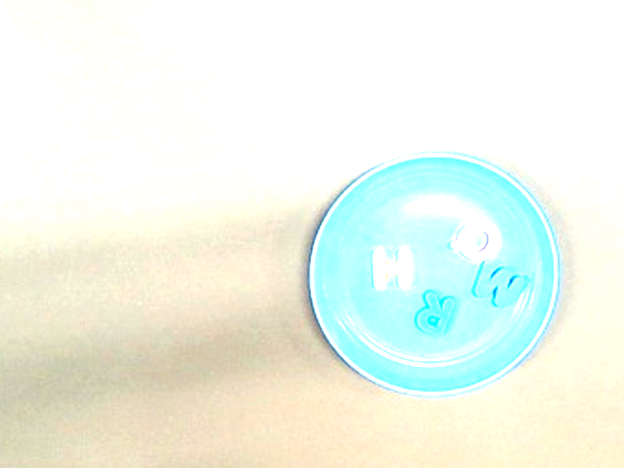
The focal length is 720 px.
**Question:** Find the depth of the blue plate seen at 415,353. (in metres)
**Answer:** 0.593 m

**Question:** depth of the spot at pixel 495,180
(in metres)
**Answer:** 0.557 m

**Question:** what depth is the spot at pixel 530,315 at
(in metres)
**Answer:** 0.571 m

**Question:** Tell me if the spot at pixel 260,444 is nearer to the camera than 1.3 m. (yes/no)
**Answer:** yes

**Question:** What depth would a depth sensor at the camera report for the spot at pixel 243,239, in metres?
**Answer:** 0.596 m

